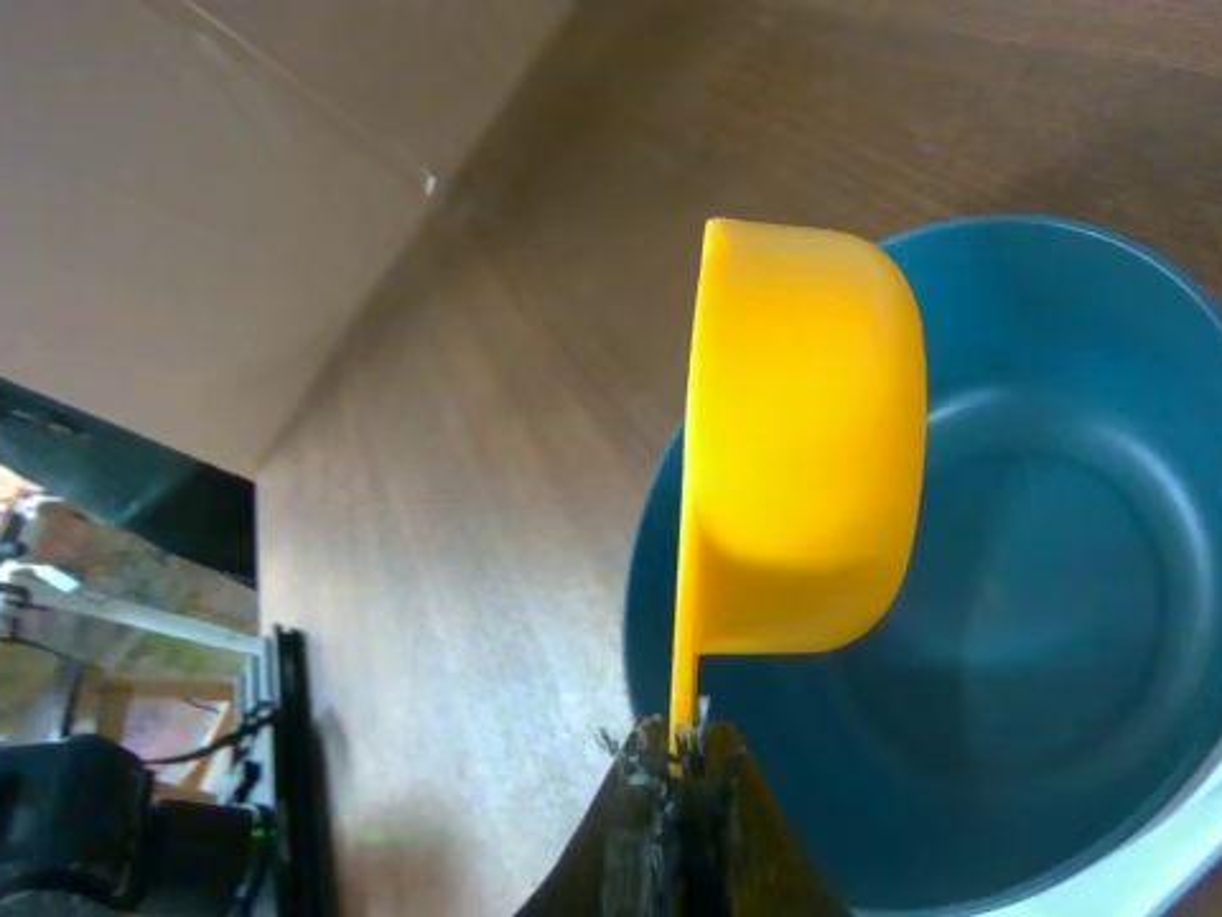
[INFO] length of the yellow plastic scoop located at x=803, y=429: 6.1 centimeters
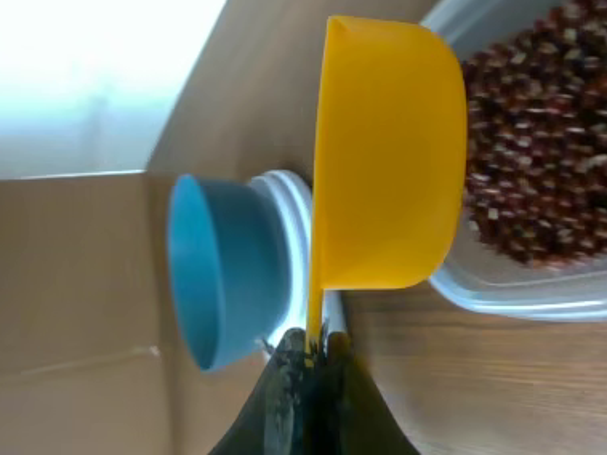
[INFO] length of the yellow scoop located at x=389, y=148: 5.8 centimeters
